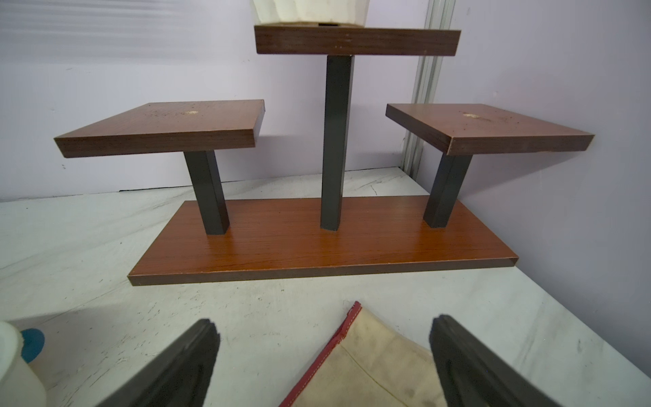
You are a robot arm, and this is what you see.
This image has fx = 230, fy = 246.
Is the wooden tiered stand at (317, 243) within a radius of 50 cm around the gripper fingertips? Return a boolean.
true
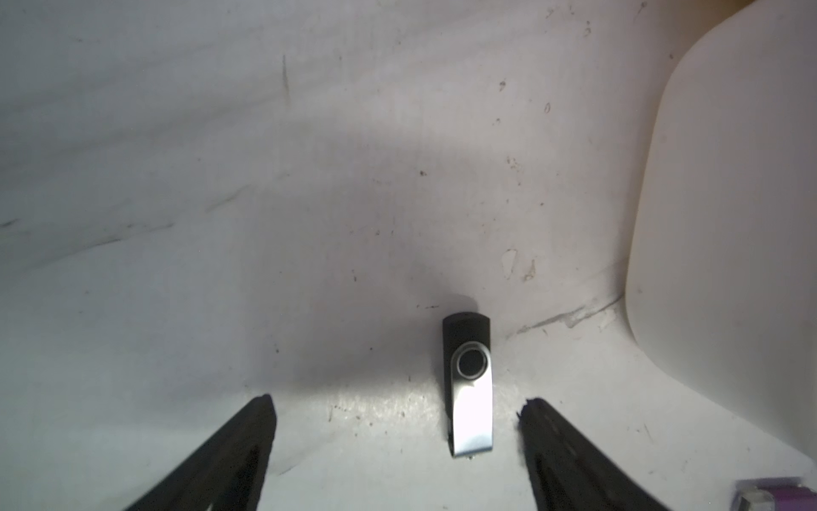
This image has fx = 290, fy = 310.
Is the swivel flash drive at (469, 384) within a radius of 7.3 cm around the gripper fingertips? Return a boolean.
true
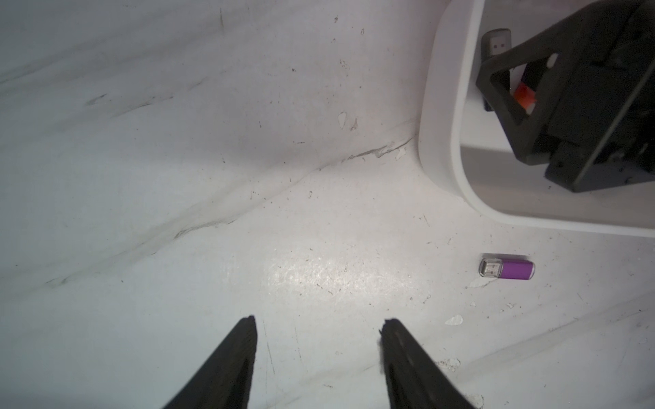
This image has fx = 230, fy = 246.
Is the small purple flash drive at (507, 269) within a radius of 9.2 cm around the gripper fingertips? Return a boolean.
false
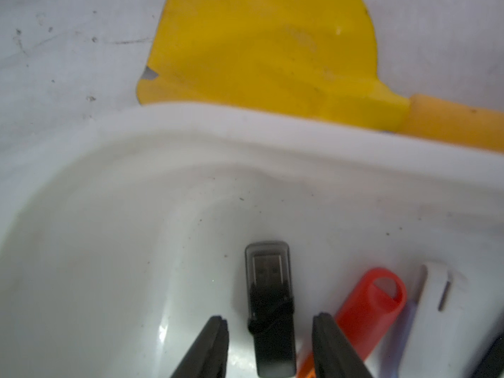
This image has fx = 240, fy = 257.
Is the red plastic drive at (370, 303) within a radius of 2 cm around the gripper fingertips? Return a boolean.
false
